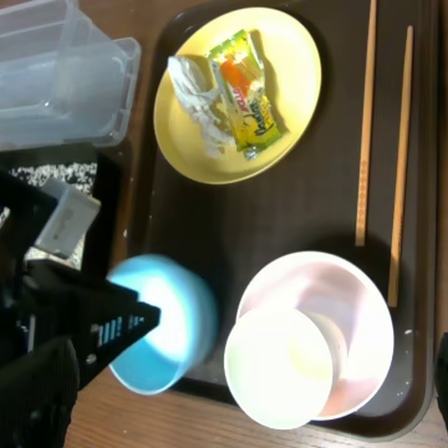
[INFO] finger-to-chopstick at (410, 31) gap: 34.7 centimeters.
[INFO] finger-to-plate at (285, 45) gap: 36.2 centimeters.
